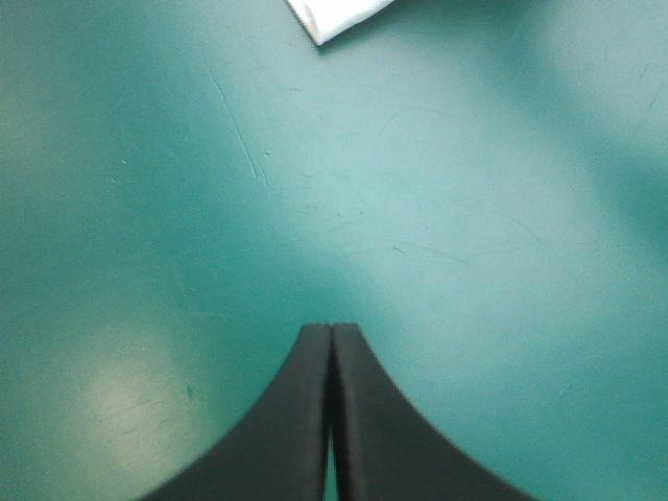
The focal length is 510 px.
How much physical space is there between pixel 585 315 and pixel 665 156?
10.7cm

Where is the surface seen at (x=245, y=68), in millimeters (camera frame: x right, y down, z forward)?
(-53, -99, 326)

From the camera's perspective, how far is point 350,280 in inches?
12.27

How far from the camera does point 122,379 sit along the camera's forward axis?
312 mm

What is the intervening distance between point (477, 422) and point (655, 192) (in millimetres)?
172

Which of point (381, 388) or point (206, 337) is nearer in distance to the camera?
point (381, 388)

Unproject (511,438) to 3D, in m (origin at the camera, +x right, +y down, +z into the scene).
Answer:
(0.106, 0.124, 0.302)

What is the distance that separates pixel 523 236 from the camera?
31.2 cm

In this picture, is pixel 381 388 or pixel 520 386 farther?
pixel 520 386

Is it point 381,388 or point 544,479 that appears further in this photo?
point 544,479

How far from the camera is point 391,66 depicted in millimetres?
324

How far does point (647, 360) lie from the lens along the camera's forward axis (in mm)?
303

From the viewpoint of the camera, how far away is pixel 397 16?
1.071ft

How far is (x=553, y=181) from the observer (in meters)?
0.314

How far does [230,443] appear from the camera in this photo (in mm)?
71

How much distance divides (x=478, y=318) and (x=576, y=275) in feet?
0.208

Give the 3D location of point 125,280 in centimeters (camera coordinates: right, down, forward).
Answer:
(-12.5, 3.4, 31.7)

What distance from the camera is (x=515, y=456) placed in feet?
0.989

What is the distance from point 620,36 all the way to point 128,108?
1.007ft

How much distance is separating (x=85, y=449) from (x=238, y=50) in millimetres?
259

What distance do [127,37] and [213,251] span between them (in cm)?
14.7
